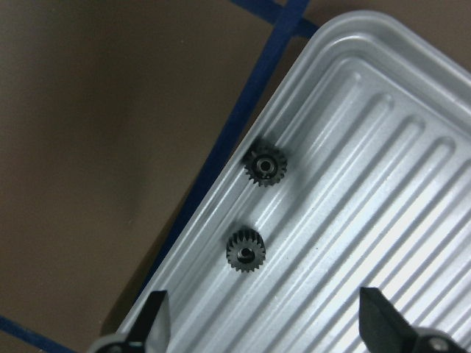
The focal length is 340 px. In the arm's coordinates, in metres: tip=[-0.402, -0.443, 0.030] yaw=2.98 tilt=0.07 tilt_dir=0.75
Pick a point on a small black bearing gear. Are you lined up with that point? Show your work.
Small black bearing gear: pixel (246, 251)
Where the gripper would land: (260, 265)
Offset right in the picture ≈ -0.008 m
Offset up in the picture ≈ 0.011 m
Picture right, in the arm's axes = (cos(yaw), sin(yaw)) = (cos(2.98), sin(2.98)) = (-0.987, 0.161)
Picture up, in the arm's axes = (-sin(yaw), cos(yaw)) = (-0.161, -0.987)
Move = offset right × picture right + offset up × picture up = -0.008 × (-0.987, 0.161) + 0.011 × (-0.161, -0.987) = (0.006, -0.012) m
New position = tip + move = (-0.402, -0.443) + (0.006, -0.012) = (-0.396, -0.455) m
Length of the move = √(0.006² + (-0.012)²) = 0.013 m
Lined up (within 0.02 m)? 0.013 < 0.02, so yes
